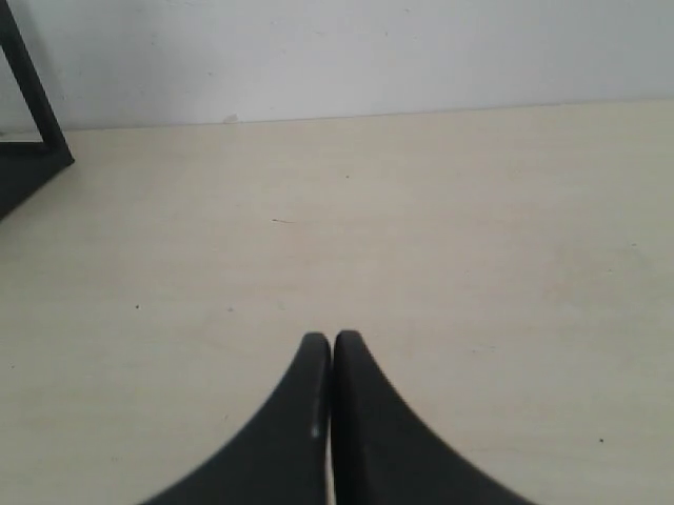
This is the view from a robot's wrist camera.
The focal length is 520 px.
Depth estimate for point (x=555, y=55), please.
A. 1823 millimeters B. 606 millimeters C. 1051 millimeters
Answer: B. 606 millimeters
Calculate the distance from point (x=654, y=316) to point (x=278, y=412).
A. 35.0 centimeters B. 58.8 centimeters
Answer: A. 35.0 centimeters
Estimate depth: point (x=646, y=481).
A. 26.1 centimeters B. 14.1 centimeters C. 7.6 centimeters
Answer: A. 26.1 centimeters
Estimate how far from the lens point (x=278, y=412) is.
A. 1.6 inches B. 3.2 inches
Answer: B. 3.2 inches
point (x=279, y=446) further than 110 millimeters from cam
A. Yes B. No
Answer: B. No
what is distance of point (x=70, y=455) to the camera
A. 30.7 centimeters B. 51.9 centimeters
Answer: A. 30.7 centimeters
